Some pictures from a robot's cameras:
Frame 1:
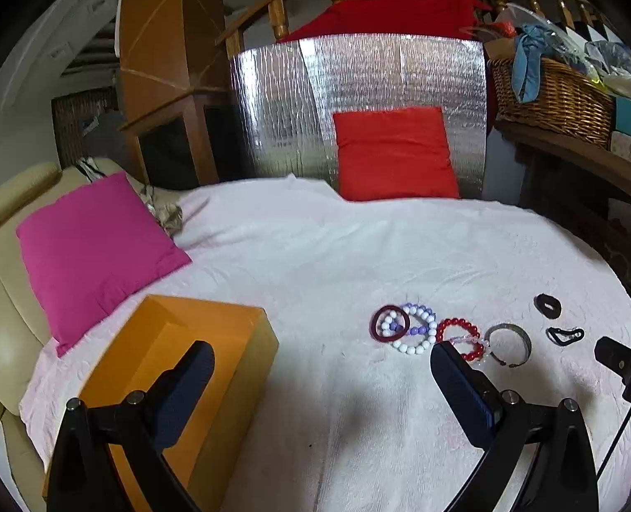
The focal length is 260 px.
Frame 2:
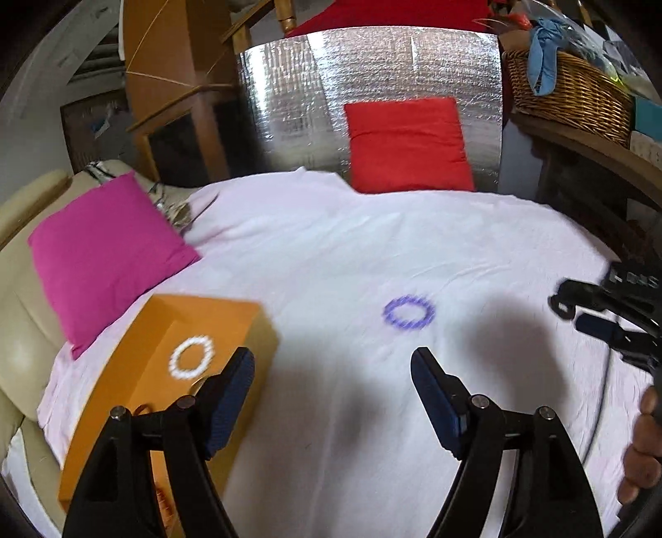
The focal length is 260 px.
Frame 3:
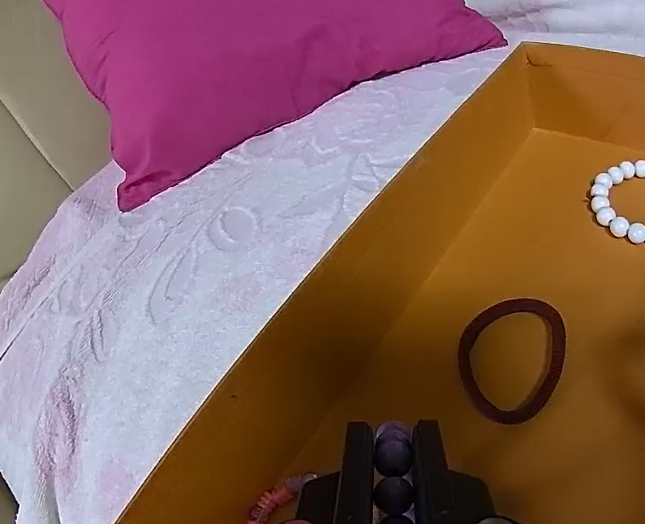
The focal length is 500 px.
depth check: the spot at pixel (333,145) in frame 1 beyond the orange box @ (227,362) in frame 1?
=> Yes
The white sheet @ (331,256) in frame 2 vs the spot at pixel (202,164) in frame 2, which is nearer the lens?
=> white sheet @ (331,256) in frame 2
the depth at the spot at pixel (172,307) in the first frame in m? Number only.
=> 0.303
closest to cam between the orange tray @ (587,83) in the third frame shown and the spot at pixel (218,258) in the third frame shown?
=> orange tray @ (587,83) in the third frame shown
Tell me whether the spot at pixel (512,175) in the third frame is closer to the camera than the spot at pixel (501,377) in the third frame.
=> No
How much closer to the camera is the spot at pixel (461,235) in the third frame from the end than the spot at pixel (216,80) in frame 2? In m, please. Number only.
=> 0.209
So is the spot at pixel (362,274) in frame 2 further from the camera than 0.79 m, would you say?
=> No
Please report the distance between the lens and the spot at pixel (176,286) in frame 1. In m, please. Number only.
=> 0.448
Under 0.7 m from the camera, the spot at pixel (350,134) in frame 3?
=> Yes
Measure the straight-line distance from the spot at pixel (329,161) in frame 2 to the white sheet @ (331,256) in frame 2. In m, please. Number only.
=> 0.691
